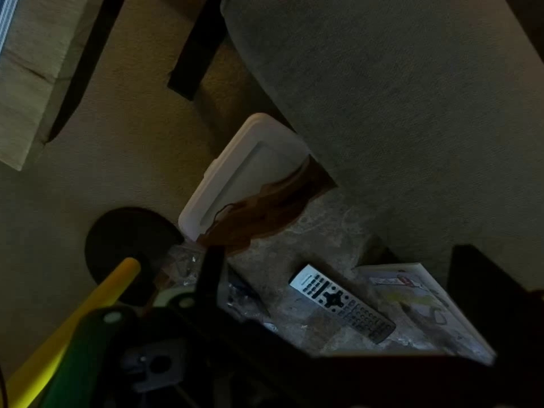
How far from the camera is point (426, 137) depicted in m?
0.460

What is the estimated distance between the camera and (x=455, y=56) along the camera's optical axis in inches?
17.33

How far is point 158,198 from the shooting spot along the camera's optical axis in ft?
4.131

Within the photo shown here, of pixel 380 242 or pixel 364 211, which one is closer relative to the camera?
pixel 364 211

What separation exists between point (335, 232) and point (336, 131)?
215 millimetres

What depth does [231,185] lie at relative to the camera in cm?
106.1

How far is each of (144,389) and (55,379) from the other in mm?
34

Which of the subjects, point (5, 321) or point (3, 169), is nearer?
point (3, 169)

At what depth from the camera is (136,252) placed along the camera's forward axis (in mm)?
1298

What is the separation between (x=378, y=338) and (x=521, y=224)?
31.8 centimetres

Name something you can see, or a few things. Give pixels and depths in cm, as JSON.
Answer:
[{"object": "remote", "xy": [343, 302], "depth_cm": 67.9}, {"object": "low side table", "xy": [328, 226], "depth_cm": 66.0}, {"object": "flat printed case", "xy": [425, 305], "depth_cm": 59.9}]

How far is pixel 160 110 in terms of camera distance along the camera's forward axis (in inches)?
45.88

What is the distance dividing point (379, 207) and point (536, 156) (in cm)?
17.6

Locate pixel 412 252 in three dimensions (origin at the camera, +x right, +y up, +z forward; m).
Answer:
(0.182, -0.063, 0.544)

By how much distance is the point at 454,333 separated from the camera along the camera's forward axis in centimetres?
60.3

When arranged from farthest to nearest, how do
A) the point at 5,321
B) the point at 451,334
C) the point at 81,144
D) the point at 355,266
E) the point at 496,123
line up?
the point at 5,321, the point at 81,144, the point at 355,266, the point at 451,334, the point at 496,123

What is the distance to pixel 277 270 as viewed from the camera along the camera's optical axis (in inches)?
27.29

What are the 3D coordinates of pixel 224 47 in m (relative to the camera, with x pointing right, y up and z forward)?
(-0.126, 0.413, 1.095)
